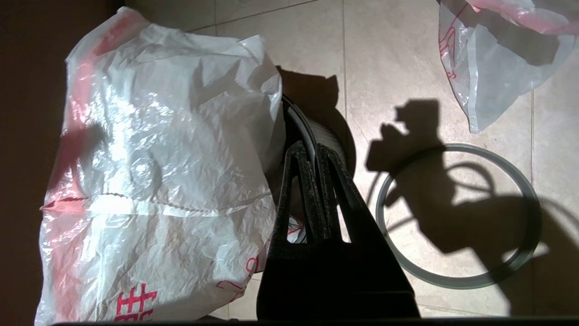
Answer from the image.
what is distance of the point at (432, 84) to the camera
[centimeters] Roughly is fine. 52cm
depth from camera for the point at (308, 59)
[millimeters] 604mm
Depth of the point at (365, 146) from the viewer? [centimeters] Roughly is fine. 57cm
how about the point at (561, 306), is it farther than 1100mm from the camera No
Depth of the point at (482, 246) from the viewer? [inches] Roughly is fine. 20in
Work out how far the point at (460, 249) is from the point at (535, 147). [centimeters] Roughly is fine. 21cm
